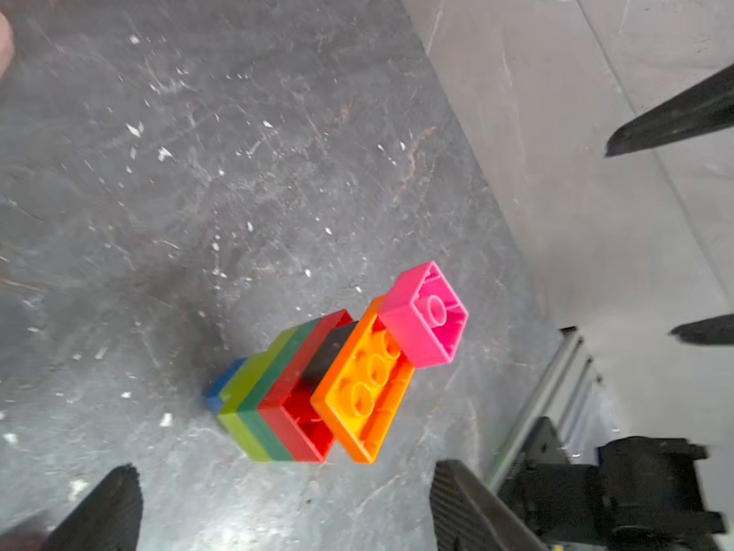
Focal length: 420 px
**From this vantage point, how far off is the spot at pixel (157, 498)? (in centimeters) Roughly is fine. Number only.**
22

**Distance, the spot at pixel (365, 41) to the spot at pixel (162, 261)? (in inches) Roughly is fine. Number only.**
16

